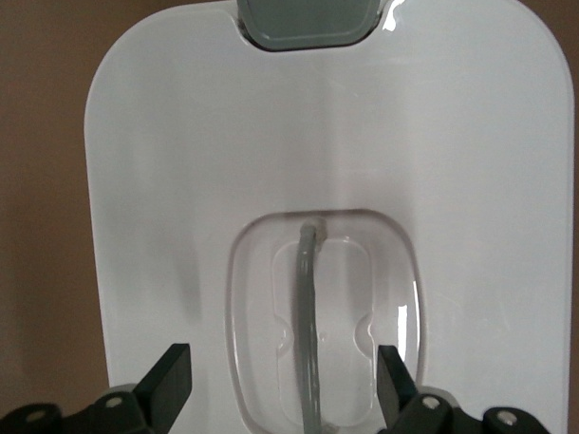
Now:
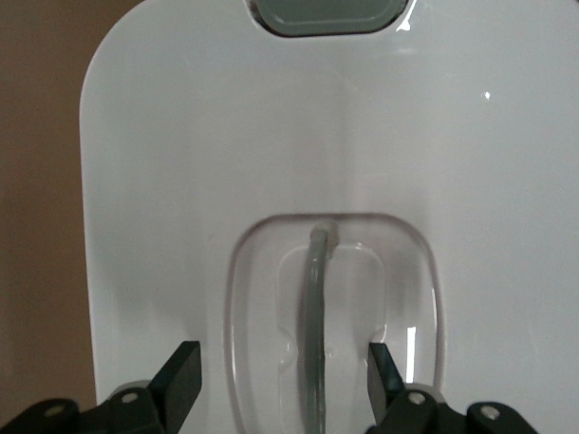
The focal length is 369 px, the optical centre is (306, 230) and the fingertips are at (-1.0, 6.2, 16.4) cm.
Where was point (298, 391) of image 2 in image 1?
[295, 373]
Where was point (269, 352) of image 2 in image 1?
[267, 339]
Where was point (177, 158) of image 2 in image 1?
[176, 163]
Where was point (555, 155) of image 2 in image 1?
[521, 152]
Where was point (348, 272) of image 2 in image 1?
[337, 263]
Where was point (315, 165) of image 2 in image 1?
[303, 167]
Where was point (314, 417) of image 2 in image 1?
[310, 395]
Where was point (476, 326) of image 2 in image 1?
[453, 308]
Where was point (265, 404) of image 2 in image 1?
[265, 385]
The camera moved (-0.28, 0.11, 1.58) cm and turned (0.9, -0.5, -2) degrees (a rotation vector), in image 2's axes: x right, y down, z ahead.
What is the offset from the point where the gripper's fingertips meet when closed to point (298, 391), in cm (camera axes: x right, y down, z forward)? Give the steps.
Same point in image 1: (295, 373)
Lens distortion: small
Corrected for the turn = (295, 373) rotated by (-0.9, 0.5, 2) degrees = (293, 379)
Parallax in y = 379 - 391 = -12 px
Pixels from centre = 379 - 230 = 149 px
Depth = (focal length * move down - pixels from centre * move ahead) / parallax = (369 * 0.11 - 149 * 1.58) / (-12) = (40.59 - 235.42) / (-12) = -194.83 / (-12) = 16.2 cm
Right of the camera = (x - centre x) * depth / focal length = (298 - 306) * 16.2 / 369 = -0.4 cm
Down from the camera = (y - centre y) * depth / focal length = (391 - 230) * 16.2 / 369 = 7.1 cm
From the fingertips = (right, down, depth) - fingertips = (-0.4, 7.1, 16.2) - (-1.0, 6.2, 16.4) = (0.6, 0.9, -0.2) cm
Between the fingers? yes
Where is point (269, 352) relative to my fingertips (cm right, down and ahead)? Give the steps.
Same point in image 1: (267, 339)
Lens distortion: small
Corrected for the turn = (267, 339) rotated by (-0.9, 0.5, 2) degrees = (266, 344)
Parallax in y = 344 - 352 = -8 px, too small to triangulate
Estimated depth: about 16.9 cm
Right of the camera = (x - centre x) * depth / focal length = (269 - 306) * 16.9 / 369 = -1.7 cm
Down from the camera = (y - centre y) * depth / focal length = (352 - 230) * 16.9 / 369 = 5.6 cm
From the fingertips = (right, down, depth) - fingertips = (-1.7, 5.6, 16.9) - (-1.0, 6.2, 16.4) = (-0.7, -0.6, 0.5) cm
Between the fingers? maybe
